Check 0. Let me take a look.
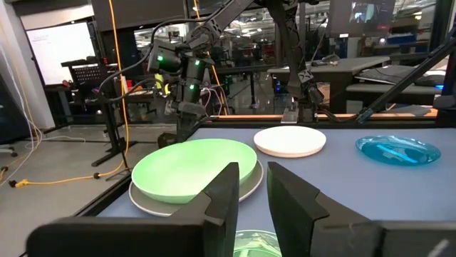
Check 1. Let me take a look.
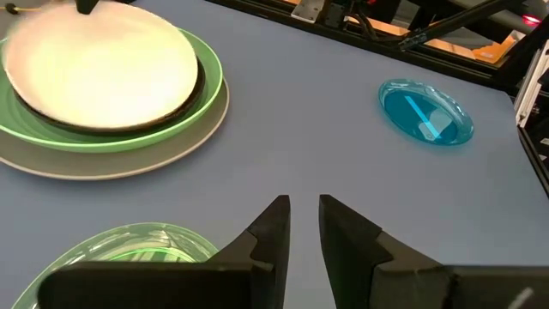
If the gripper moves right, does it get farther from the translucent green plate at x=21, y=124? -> Yes
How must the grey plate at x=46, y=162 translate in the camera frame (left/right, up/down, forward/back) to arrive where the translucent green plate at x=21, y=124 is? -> Left by 3.1 cm, up by 3.6 cm, forward by 0.8 cm
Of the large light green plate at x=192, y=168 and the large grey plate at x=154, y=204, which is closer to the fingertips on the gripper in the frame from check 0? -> The large grey plate
